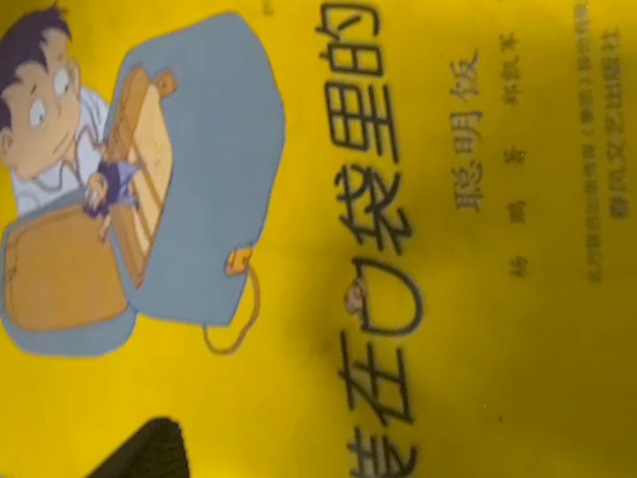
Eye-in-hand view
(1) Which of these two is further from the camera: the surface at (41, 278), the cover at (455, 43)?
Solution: the surface at (41, 278)
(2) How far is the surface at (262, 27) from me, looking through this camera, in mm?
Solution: 128 mm
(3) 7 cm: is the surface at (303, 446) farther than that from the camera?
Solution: yes
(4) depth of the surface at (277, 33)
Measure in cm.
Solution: 12.6 cm
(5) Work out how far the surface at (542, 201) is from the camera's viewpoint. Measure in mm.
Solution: 97 mm
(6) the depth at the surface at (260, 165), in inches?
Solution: 5.2 in
